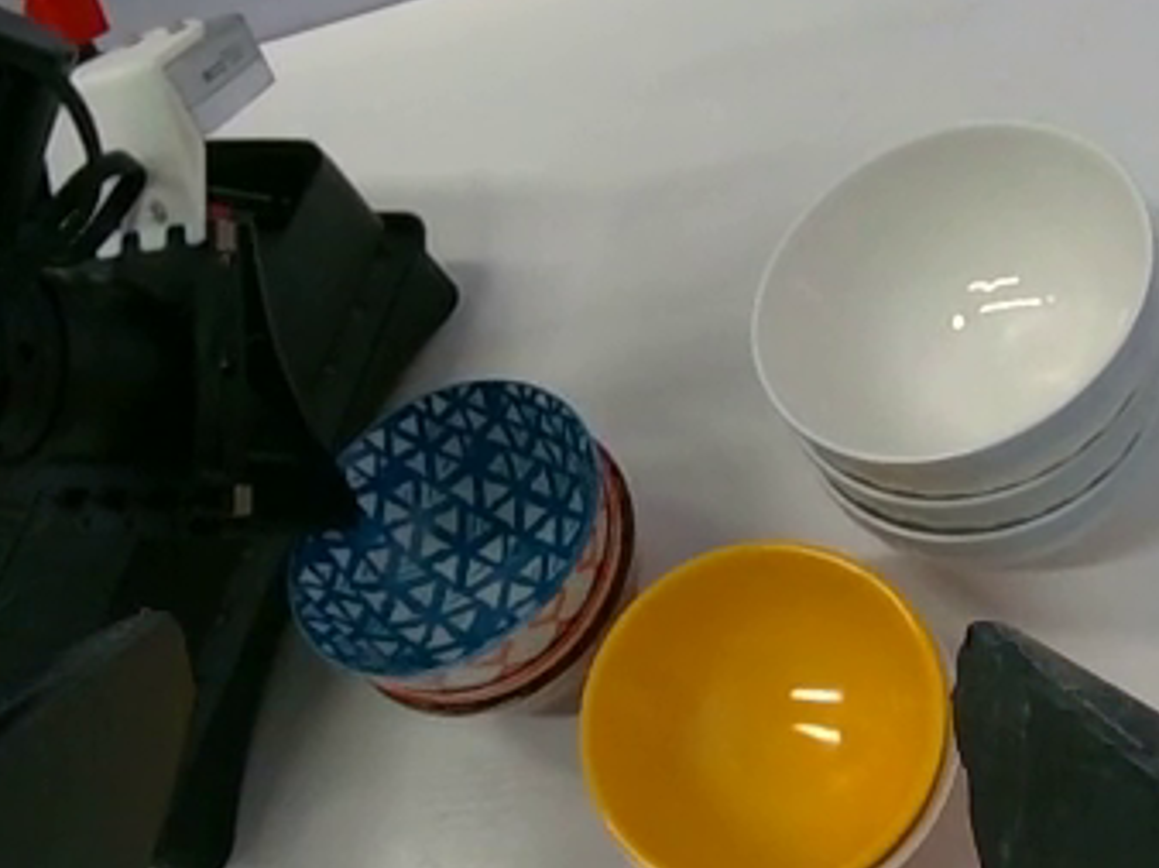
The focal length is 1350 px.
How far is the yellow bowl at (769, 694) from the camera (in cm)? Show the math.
Physical size: about 11.1 cm
Opposite edges: (631, 858), (896, 594)
Apparent size = sqrt((896 - 631)^2 + (858 - 594)^2) = 374 px
Depth = focal length * physical size / apparent size = 1350 * 11.1 / 374 = 40.1 cm
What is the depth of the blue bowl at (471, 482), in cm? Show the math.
Physical size: about 12.1 cm
Opposite edges: (302, 632), (585, 426)
Apparent size = sqrt((585 - 302)^2 + (632 - 426)^2) = 350 px
Depth = focal length * physical size / apparent size = 1350 * 12.1 / 350 = 46.7 cm
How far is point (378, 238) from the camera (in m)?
0.572
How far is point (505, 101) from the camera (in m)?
0.675
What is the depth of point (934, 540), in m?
0.410
